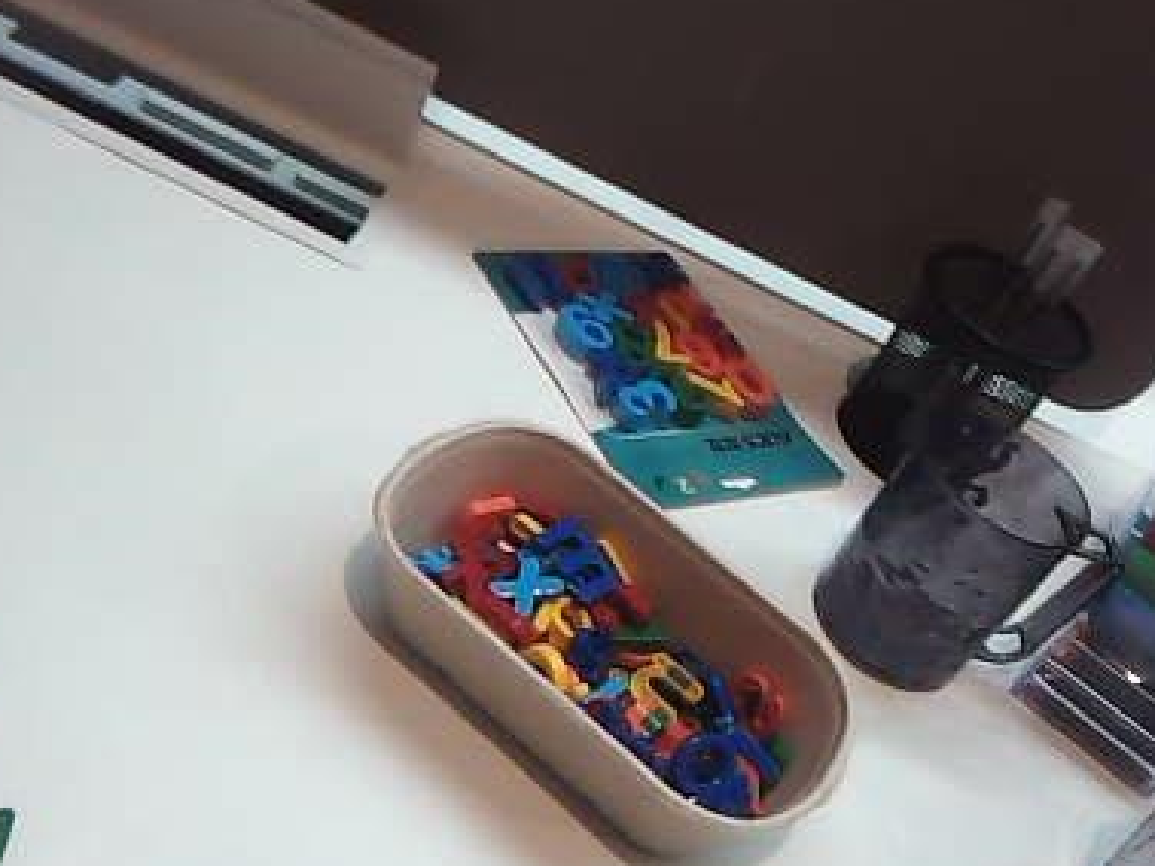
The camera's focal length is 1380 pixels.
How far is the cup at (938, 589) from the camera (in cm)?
58.2
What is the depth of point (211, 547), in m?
0.50
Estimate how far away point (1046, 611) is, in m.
0.61
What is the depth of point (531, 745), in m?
0.48
